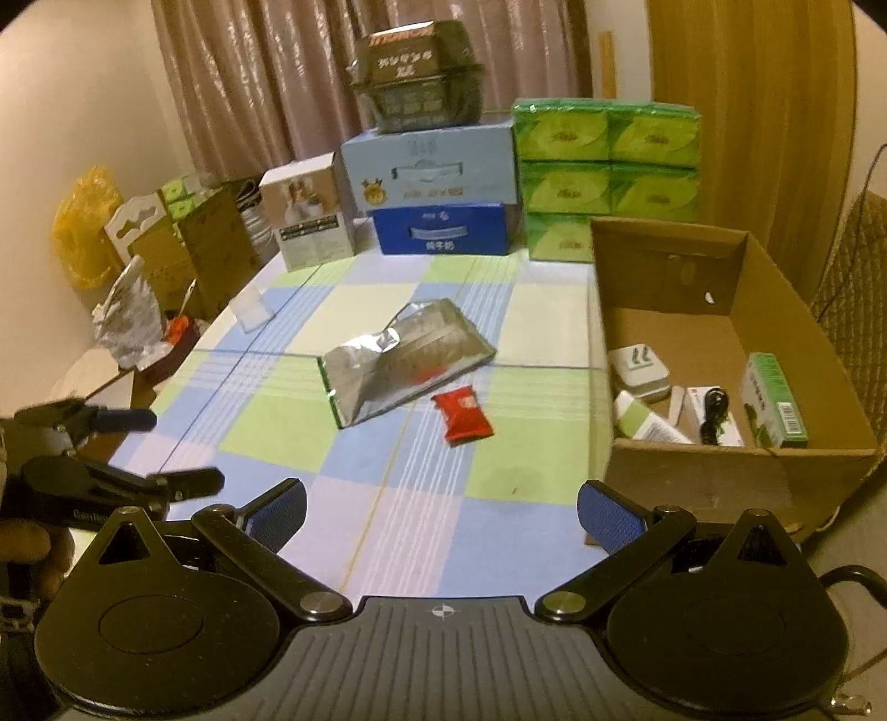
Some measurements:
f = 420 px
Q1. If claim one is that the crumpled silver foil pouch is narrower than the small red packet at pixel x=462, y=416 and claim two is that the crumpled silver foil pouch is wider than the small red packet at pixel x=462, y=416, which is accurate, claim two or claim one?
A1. claim two

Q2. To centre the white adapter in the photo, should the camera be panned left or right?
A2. right

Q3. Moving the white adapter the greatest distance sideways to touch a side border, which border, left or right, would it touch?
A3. left

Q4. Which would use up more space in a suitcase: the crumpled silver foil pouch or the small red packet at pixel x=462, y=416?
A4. the crumpled silver foil pouch

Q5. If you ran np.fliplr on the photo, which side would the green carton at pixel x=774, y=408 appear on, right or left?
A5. left

